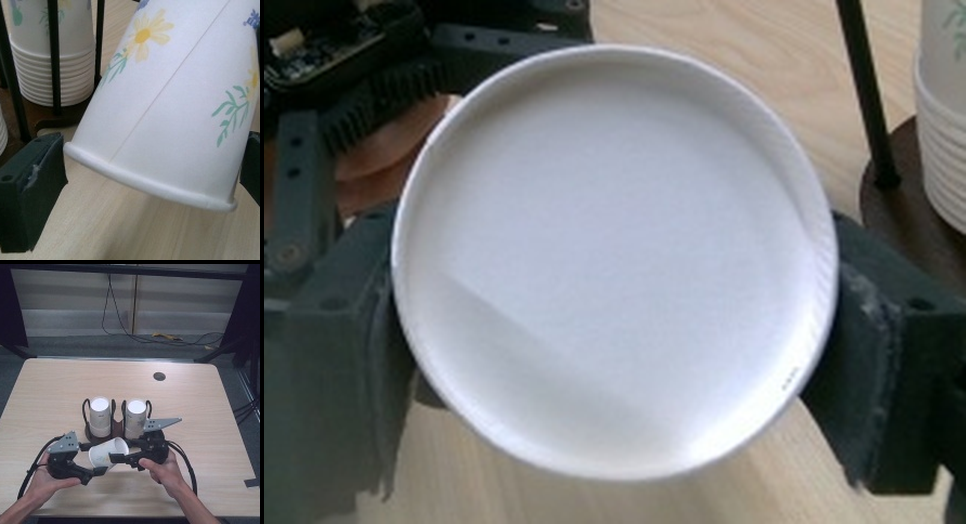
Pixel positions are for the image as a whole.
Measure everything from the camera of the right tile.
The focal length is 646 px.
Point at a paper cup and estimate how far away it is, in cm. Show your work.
Position in the image: (608, 274)
Edge pixels: (392, 263), (837, 263)
Span in the image = 837 − 392 = 445 px
Actual span ≈ 5.3 cm
Distance from the camera = focal length × actual span ÷ span in the image = 646 × 5.3 ÷ 445 = 7.7 cm
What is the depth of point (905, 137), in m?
0.23
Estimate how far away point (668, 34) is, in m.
0.39
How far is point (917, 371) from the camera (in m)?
0.07
